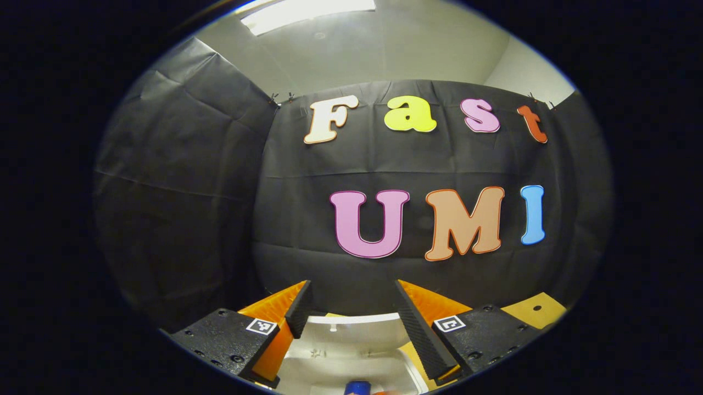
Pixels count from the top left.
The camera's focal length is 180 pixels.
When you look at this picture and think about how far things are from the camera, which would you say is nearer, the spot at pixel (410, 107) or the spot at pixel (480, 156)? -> spot at pixel (480, 156)
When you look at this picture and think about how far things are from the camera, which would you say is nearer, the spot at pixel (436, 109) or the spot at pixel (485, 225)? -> spot at pixel (485, 225)
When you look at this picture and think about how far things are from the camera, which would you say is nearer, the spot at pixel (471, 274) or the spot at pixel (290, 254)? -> spot at pixel (471, 274)
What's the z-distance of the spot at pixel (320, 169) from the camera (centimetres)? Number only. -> 77.2
